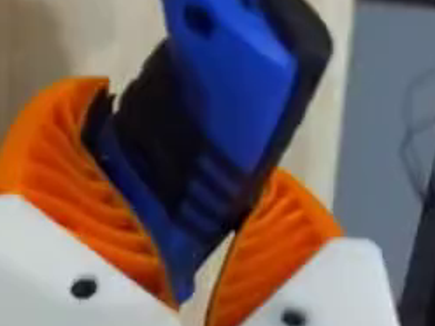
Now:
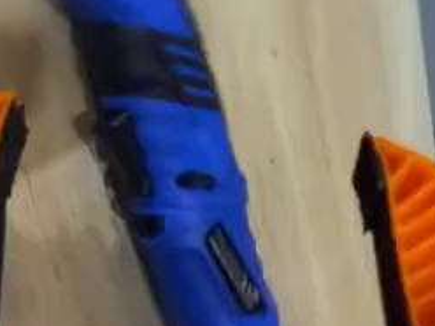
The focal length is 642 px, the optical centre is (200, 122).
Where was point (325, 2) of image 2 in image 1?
hidden
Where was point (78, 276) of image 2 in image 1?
hidden
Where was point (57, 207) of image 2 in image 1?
hidden
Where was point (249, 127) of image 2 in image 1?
hidden
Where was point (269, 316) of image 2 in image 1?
out of view
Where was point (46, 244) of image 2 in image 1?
out of view
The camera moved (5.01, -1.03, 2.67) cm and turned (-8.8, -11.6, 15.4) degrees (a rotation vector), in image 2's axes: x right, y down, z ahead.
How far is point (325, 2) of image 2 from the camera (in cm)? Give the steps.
Match in image 1: hidden, so can't triangulate
Depth by eye ≈ 34.1 cm
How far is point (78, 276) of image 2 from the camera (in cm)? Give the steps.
Match in image 1: hidden, so can't triangulate
Depth by eye ≈ 26.4 cm
